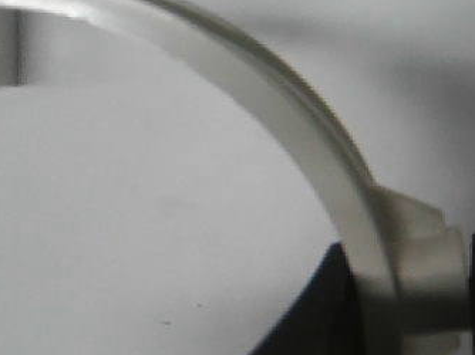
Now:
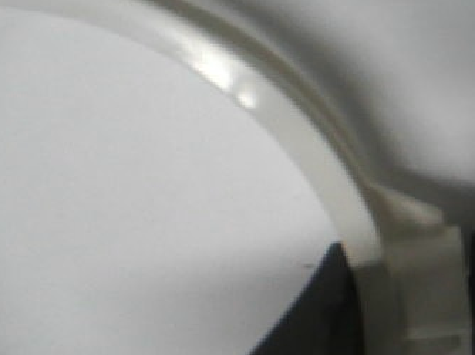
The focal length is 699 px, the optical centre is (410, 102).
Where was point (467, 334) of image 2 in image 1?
on the gripper
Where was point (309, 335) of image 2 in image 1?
on the gripper
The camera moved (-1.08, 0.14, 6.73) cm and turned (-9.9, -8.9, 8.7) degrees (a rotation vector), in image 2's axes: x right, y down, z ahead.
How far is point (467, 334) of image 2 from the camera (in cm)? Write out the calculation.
Same point in image 1: it moves with the camera, so can't triangulate
Depth ≈ 9.3 cm
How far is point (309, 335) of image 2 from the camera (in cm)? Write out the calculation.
Same point in image 1: it moves with the camera, so can't triangulate
Depth ≈ 8.4 cm
